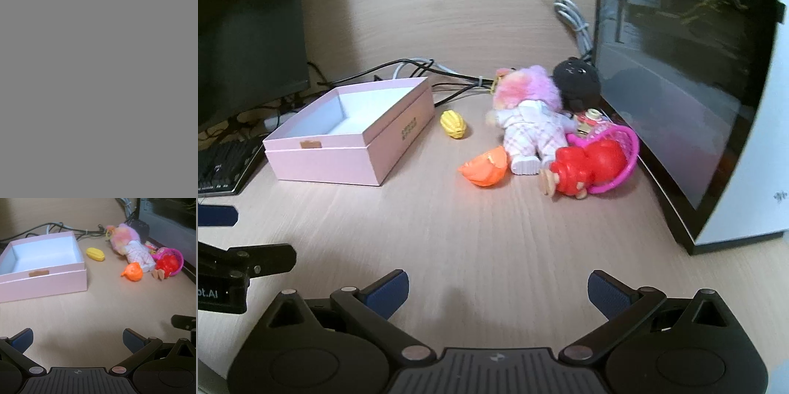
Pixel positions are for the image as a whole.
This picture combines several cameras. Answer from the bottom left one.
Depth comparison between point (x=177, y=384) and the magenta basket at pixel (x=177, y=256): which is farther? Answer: Ranking point (x=177, y=384) and the magenta basket at pixel (x=177, y=256) by depth, the farther comes out as the magenta basket at pixel (x=177, y=256).
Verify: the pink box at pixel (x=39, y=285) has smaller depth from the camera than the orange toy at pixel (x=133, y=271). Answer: Yep
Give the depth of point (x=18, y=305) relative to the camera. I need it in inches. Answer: From where the picture was taken, point (x=18, y=305) is about 9.9 inches away.
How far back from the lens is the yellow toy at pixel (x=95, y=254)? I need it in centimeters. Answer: Relative to the camera, the yellow toy at pixel (x=95, y=254) sits at a depth of 37.2 centimeters.
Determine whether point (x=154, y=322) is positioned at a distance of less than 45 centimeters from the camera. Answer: Yep
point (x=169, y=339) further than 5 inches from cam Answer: Yep
